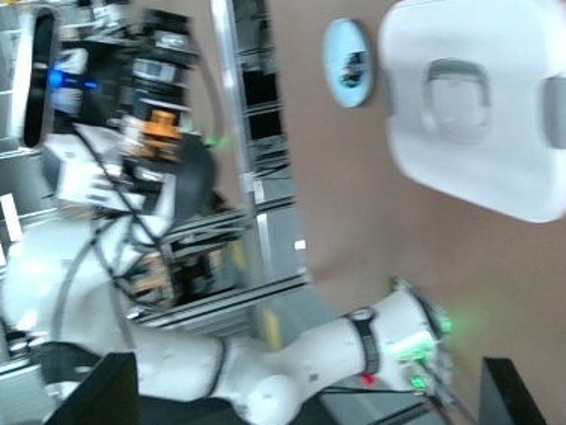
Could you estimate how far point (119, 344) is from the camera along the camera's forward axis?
88.6 cm

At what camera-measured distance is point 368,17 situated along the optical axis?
1105mm

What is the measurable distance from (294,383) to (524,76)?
702mm

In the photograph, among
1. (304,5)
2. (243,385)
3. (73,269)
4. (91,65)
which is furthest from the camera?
(304,5)

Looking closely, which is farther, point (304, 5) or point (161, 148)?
point (304, 5)

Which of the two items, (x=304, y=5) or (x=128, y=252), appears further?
(x=304, y=5)

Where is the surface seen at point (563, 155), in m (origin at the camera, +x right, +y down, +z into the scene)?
(0.260, -0.051, 0.511)

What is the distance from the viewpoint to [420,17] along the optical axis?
0.675 m

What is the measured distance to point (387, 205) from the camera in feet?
4.027

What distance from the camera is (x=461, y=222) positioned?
3.192 ft

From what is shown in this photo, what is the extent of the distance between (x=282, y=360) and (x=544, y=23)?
77.5cm

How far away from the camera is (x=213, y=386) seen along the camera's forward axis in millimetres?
1047

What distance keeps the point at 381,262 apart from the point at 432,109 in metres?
0.669

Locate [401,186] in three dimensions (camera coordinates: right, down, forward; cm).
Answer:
(23.6, -5.3, 114.6)

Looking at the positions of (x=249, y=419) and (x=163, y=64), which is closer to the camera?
(x=163, y=64)

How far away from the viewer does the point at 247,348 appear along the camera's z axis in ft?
3.603

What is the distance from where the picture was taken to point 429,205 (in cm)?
106.0

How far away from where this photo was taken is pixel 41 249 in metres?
0.788

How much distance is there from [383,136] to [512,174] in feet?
1.944

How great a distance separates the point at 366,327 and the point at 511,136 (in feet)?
2.165

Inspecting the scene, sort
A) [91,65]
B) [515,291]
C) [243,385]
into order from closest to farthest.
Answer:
[91,65], [515,291], [243,385]

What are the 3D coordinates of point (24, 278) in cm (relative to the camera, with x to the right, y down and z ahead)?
(-32.5, 8.1, 79.2)

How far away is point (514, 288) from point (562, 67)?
0.477m
